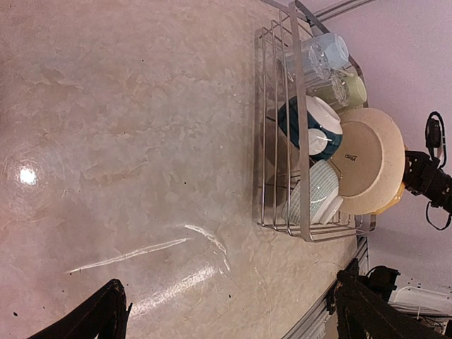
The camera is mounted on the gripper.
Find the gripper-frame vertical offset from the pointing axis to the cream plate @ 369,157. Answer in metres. 0.05 m down
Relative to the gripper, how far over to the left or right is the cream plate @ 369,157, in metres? 0.24 m to the right
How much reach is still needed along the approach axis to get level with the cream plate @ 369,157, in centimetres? About 27 cm
